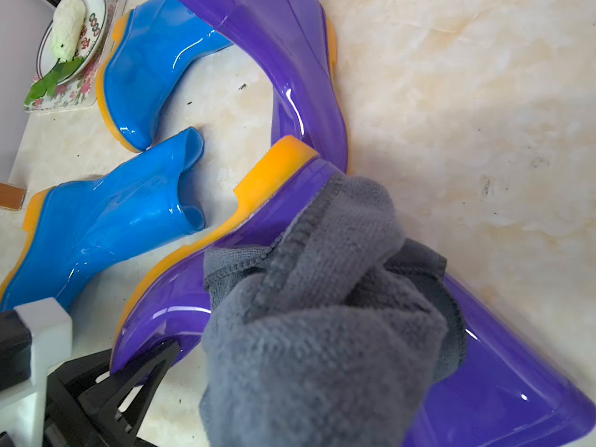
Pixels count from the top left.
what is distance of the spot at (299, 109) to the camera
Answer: 27.5 cm from the camera.
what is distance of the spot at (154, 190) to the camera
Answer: 36.0 cm from the camera.
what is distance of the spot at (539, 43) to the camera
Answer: 27.7 cm from the camera.
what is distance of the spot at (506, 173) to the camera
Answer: 26.6 cm from the camera.
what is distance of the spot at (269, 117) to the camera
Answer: 37.7 cm from the camera.
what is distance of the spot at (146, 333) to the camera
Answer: 23.3 cm from the camera.
